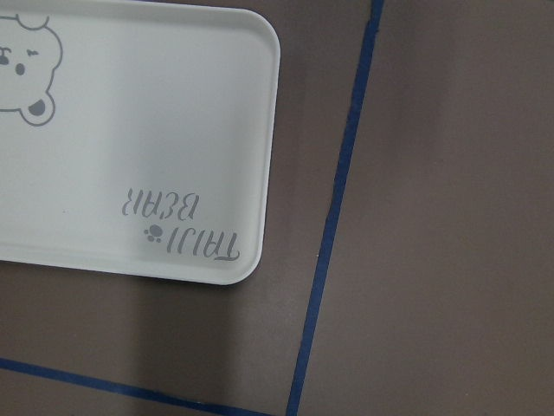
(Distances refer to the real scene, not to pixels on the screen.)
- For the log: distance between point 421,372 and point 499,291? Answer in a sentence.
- A string stretched from point 421,372 to point 499,291 would measure 96 millimetres.
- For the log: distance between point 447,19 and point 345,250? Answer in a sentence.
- A string stretched from point 447,19 to point 345,250 would measure 202 millimetres.
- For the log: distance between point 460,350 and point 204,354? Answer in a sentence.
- A string stretched from point 460,350 to point 204,354 would measure 223 millimetres.
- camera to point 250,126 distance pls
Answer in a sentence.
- Measured from the camera, point 250,126 is 331 millimetres away.
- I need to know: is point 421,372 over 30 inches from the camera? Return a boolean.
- False
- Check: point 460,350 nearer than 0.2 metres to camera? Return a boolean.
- False
